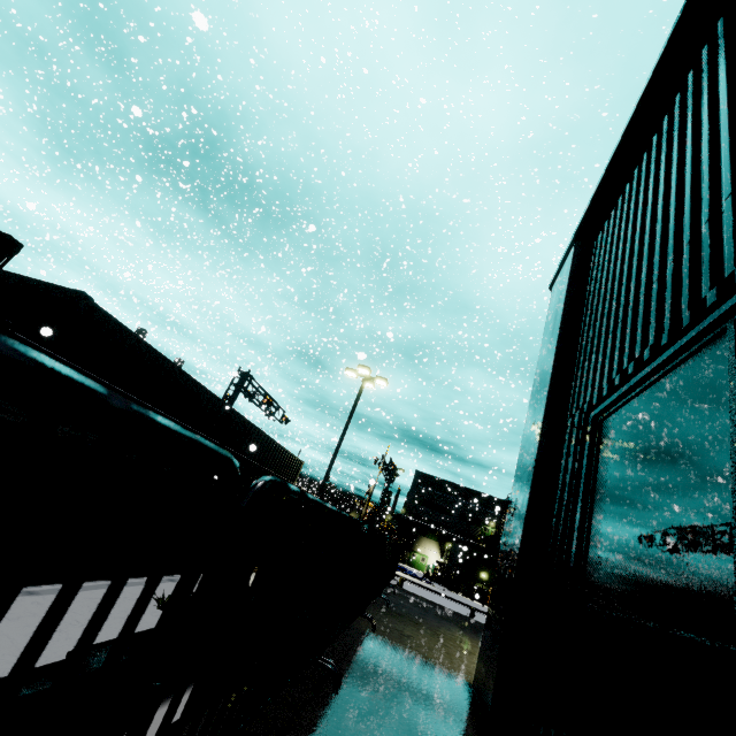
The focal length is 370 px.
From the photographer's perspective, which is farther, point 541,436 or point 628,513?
point 541,436

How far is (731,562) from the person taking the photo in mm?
1430

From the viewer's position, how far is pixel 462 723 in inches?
103

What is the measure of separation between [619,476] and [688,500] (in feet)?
2.58

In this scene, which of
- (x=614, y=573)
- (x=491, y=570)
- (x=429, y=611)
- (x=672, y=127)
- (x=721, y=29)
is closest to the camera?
(x=614, y=573)

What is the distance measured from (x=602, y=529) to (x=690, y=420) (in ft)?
3.51

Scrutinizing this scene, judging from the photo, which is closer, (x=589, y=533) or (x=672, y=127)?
(x=589, y=533)

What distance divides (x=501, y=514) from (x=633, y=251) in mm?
66574

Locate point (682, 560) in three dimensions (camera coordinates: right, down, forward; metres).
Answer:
(1.45, 0.89, 1.70)

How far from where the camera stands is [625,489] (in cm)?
241

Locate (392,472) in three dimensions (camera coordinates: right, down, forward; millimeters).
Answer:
(2438, 10261, 36281)

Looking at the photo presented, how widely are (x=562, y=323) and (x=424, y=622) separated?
5078 millimetres

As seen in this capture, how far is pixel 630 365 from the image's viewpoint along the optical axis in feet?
8.30

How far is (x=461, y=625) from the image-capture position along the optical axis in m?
7.25

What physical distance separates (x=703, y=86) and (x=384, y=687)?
16.1 feet

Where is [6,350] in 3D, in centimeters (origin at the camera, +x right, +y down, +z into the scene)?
(-37, -2, 37)

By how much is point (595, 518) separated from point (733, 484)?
1.41m

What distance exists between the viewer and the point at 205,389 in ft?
30.6

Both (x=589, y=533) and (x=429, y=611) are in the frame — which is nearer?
(x=589, y=533)

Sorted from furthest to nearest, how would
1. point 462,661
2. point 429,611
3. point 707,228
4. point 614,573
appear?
point 429,611 > point 462,661 > point 614,573 > point 707,228

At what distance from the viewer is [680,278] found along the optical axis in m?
2.18

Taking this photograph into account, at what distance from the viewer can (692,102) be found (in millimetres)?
2719

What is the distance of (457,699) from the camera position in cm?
304
